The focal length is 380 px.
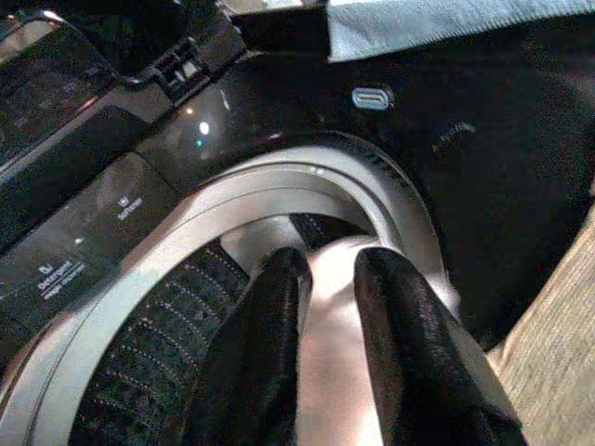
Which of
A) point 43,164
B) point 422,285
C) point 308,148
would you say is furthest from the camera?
point 308,148

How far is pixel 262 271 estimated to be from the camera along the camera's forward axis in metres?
0.09

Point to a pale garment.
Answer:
(324, 372)

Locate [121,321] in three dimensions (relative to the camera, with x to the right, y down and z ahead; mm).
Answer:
(-196, 109, 411)

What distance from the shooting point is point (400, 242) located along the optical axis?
13.55 inches

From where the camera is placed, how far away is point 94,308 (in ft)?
1.25

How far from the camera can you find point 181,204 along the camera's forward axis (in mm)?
410

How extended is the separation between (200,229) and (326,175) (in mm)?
167

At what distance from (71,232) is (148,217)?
0.223 feet

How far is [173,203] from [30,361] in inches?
7.48

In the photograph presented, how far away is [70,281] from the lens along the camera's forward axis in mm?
325

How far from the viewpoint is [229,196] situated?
43.2 centimetres

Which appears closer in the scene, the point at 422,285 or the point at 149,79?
the point at 422,285

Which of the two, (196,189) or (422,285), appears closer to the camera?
(422,285)

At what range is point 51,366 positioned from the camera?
0.36 meters

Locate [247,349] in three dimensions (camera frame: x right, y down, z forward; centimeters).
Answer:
(-0.9, 2.1, 6.3)

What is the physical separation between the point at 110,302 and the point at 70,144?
0.17 meters

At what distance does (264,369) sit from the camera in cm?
5.9
